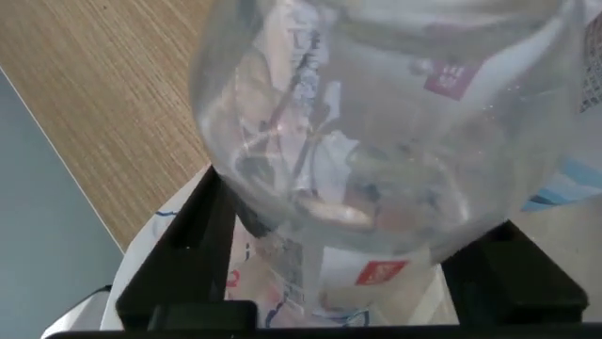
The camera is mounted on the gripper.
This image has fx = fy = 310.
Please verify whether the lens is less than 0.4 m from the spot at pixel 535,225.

Yep

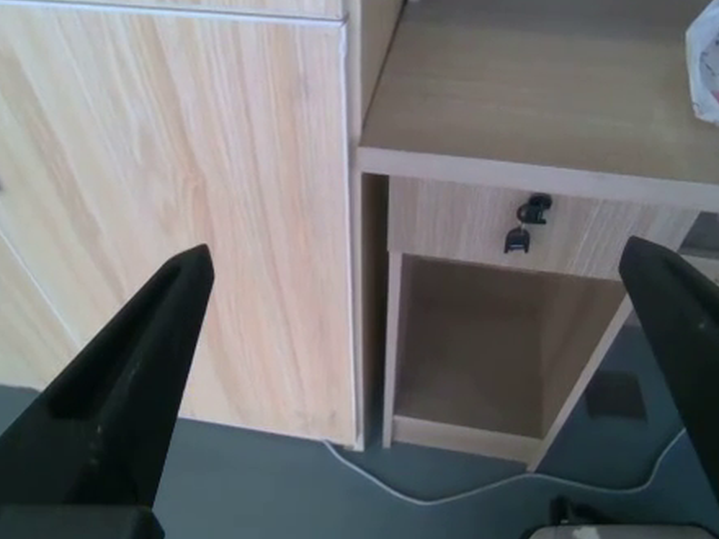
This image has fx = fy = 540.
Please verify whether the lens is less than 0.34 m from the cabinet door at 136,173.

Nope

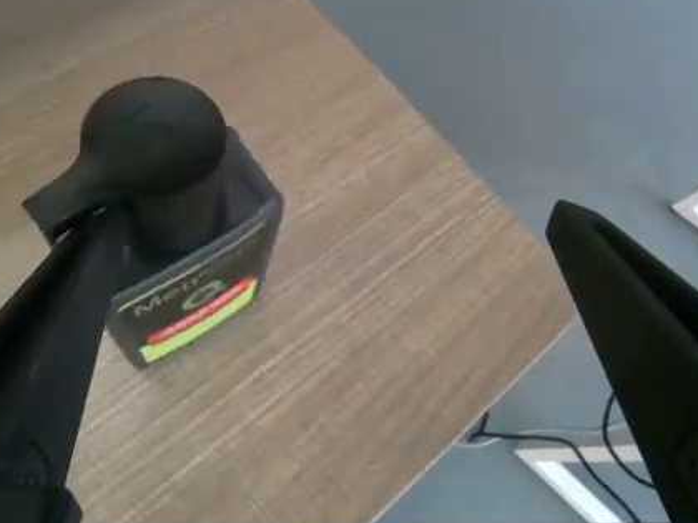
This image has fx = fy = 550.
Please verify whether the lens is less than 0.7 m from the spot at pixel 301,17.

Yep

